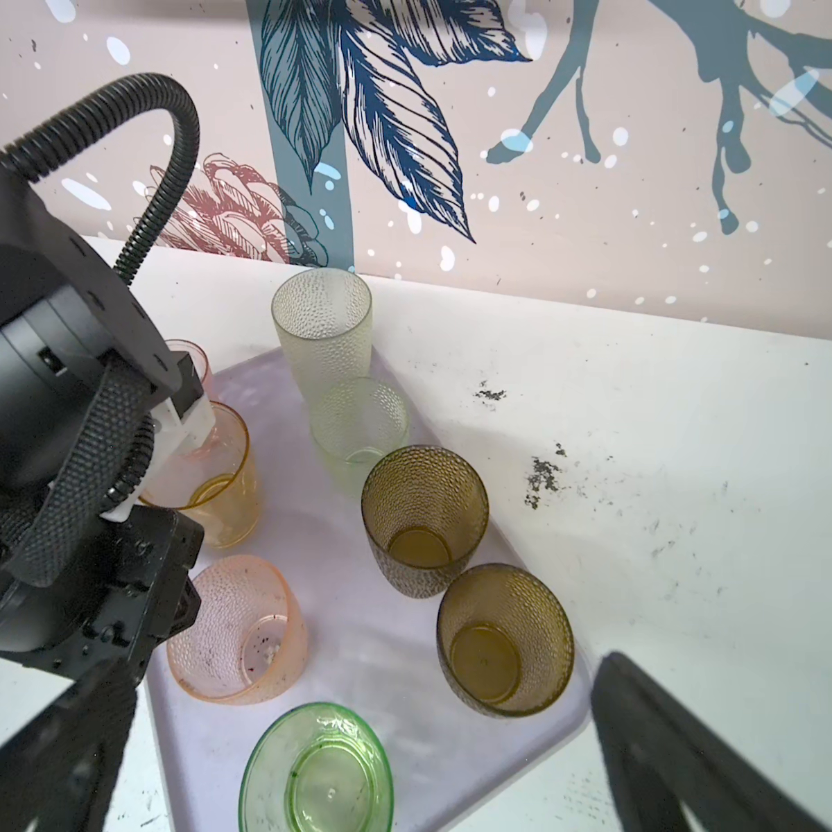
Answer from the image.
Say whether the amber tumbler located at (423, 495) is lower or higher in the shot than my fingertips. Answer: In the shot, the amber tumbler located at (423, 495) appears higher than the fingertips.
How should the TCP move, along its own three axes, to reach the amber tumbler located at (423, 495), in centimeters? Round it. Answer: The hand-frame displacement from the fingertips to the amber tumbler located at (423, 495) is 5 cm right, 12 cm down and 22 cm forward.
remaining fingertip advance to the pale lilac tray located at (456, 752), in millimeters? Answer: 109 mm more.
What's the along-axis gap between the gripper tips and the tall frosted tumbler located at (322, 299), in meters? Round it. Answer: Around 0.34 m forward.
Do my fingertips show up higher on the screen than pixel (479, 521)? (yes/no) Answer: No.
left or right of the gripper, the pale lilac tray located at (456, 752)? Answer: Right, as far as I can tell.
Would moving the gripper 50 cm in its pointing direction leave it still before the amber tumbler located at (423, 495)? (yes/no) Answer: no
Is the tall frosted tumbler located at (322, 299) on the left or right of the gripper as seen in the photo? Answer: It's left for the tall frosted tumbler located at (322, 299).
